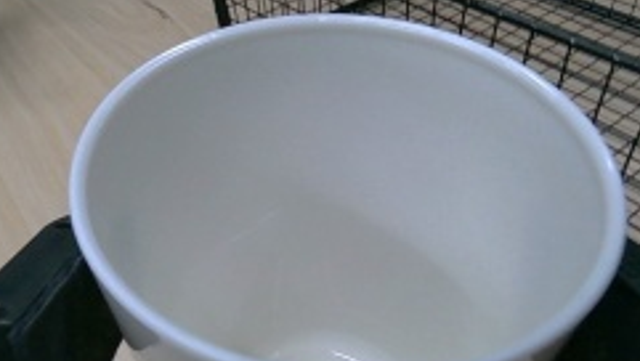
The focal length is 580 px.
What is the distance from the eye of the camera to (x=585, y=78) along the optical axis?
32.9 centimetres

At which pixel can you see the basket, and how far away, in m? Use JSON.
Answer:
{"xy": [638, 27], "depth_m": 0.367}

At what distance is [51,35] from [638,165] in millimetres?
389

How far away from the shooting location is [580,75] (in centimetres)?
33.2

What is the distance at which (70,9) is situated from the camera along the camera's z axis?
1.491 feet

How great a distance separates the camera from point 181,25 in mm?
418

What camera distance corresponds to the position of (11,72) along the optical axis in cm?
38.5

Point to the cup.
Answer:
(343,211)

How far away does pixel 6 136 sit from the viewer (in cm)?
33.0

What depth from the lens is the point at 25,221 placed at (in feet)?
0.907

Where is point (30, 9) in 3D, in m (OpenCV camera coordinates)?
(-0.239, -0.142, 0.460)

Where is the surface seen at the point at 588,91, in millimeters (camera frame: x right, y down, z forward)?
(142, -47, 323)

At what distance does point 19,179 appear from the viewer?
30.0cm

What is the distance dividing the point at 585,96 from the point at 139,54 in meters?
0.277

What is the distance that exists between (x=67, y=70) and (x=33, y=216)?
0.142 m
